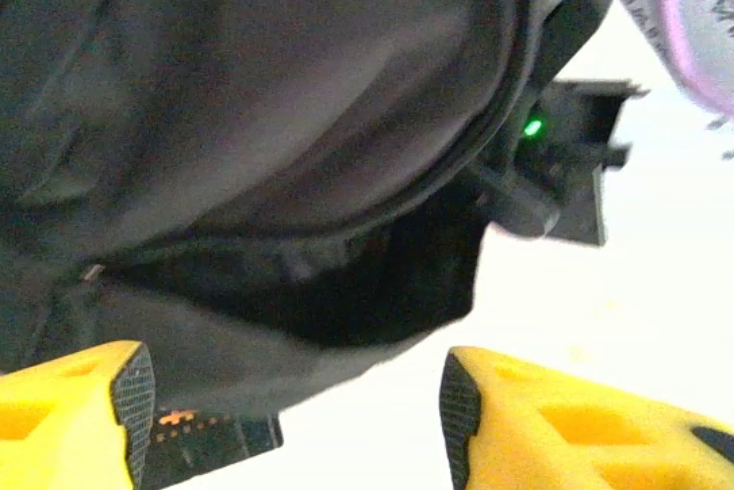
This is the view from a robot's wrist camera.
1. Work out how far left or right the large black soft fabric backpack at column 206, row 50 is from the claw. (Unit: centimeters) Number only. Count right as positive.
-3.0
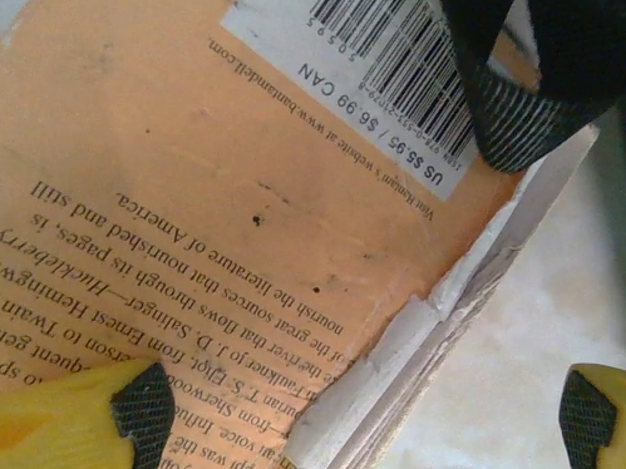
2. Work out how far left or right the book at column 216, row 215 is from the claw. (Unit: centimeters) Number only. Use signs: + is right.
-2.8
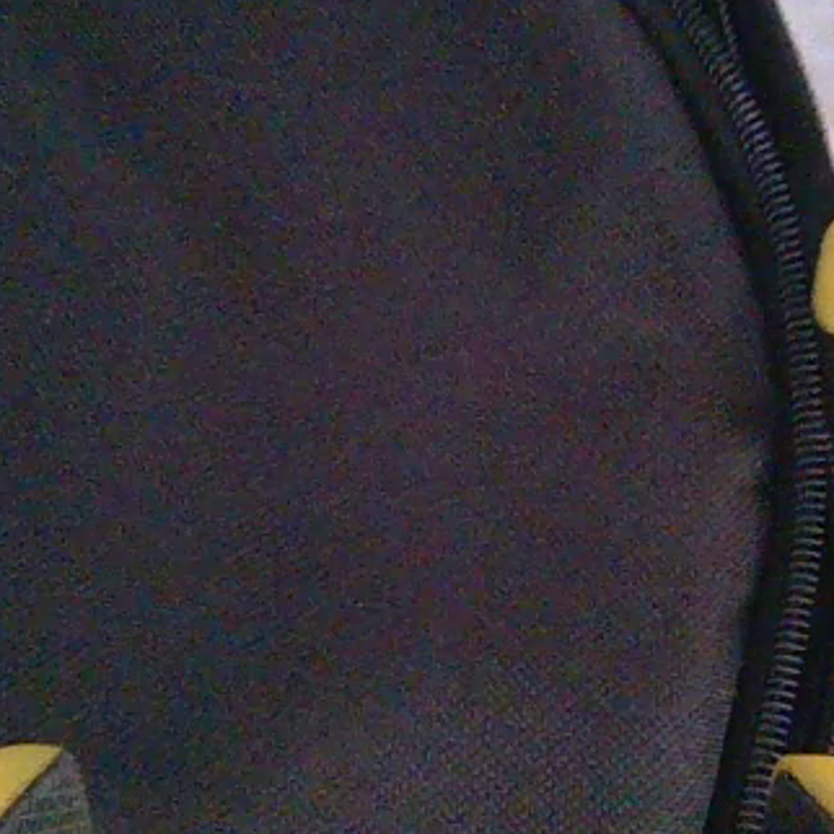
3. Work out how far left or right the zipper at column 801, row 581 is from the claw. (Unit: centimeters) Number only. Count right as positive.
+5.7
